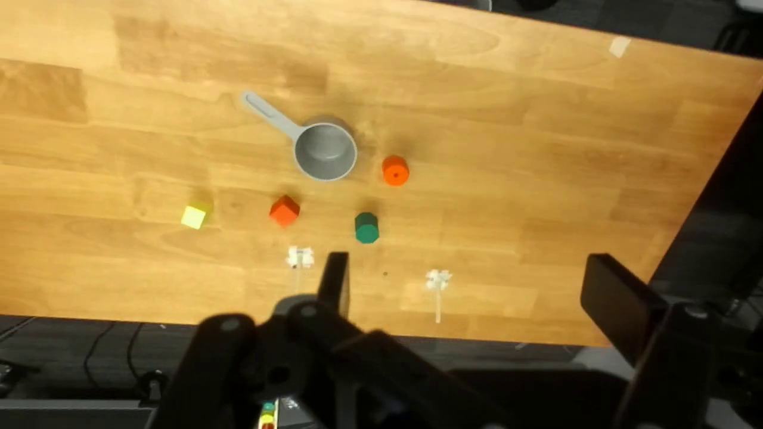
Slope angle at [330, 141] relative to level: 2 deg
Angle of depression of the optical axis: 59 deg
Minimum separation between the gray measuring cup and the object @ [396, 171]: 4.2cm
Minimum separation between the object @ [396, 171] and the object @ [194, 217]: 27.4cm
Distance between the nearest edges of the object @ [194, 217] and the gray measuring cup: 16.8cm
